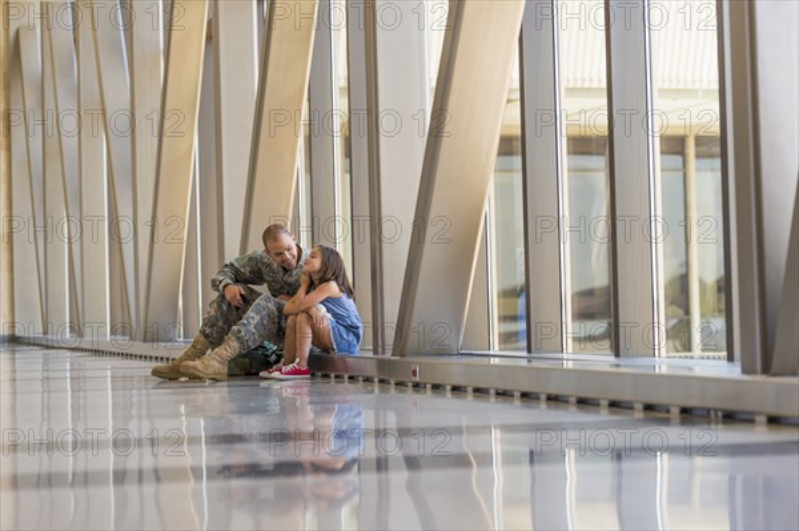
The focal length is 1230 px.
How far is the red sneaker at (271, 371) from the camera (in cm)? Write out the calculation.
Edge pixels: (260, 377), (284, 365)
Actual span parallel to the image plane ≈ 22.8 cm
Span in the image = √((284 - 260)² + (377 - 365)²) = 27 px
Depth = focal length × actual span / span in the image = 1230 × 22.8 / 27 = 1038.7 cm
